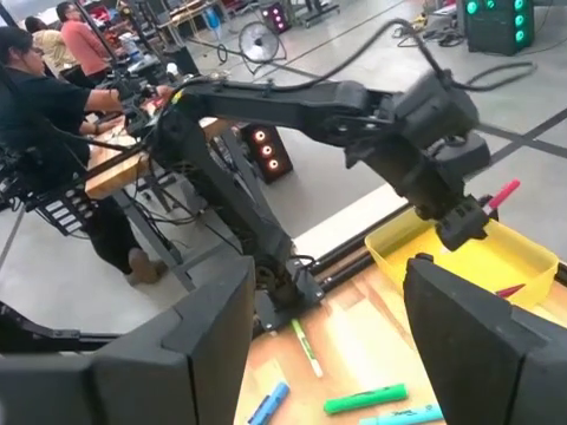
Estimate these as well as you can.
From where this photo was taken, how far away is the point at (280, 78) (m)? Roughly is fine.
4.7m
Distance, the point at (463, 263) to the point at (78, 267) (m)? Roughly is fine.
2.8m
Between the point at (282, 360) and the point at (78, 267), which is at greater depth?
the point at (78, 267)
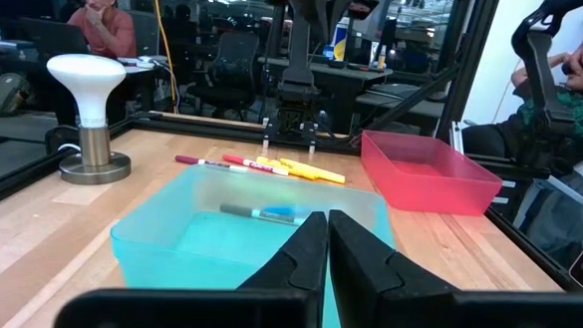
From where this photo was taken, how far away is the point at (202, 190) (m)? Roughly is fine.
0.4m
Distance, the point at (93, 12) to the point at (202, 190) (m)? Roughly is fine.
2.5m
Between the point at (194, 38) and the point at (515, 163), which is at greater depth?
the point at (194, 38)
